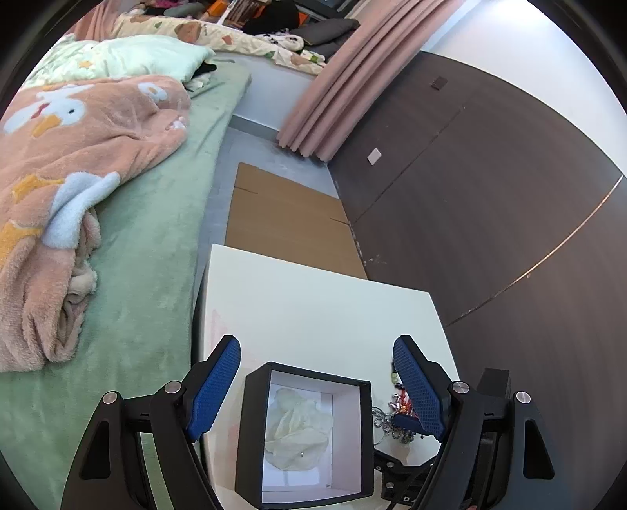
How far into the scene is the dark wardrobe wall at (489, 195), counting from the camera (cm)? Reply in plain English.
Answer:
The dark wardrobe wall at (489, 195) is at a depth of 67 centimeters.
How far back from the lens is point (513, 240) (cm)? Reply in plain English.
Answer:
Point (513, 240) sits 58 centimeters from the camera.
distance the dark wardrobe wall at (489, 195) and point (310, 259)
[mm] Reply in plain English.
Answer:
The straight-line distance between the dark wardrobe wall at (489, 195) and point (310, 259) is 769 millimeters.
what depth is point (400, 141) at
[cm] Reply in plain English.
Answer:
Point (400, 141) appears at a camera distance of 109 centimeters.
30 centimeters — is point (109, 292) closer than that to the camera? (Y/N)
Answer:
Y
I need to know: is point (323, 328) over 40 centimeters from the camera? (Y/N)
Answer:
N
